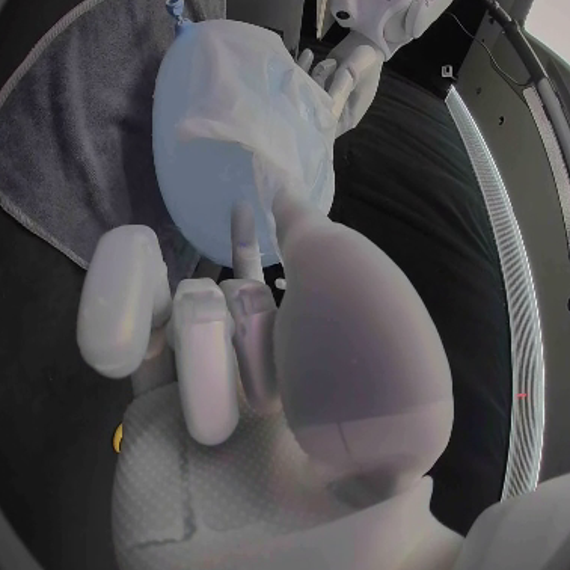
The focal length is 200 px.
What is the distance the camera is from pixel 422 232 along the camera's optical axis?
36.44 inches

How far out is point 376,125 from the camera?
3.677ft

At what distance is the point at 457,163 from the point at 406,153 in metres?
0.548

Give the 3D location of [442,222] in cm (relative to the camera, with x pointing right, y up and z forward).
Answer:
(92.3, 27.4, 95.4)

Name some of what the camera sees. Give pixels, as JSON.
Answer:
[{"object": "balloon", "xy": [210, 156]}]

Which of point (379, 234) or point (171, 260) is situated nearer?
point (171, 260)

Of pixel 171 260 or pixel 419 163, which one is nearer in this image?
pixel 171 260

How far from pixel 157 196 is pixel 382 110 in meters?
1.625

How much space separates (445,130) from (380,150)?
3.000 feet

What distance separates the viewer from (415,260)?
88.0cm

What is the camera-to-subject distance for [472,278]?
0.870 m

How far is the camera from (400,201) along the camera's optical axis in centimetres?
96.7

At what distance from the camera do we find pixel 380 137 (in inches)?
42.95

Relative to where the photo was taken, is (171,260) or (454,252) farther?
(454,252)

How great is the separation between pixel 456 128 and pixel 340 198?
160.0 centimetres

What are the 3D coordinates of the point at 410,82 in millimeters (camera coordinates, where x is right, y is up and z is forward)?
(1287, 1621, 1403)

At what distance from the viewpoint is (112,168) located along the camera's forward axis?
0.397 ft

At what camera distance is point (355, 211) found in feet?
3.055
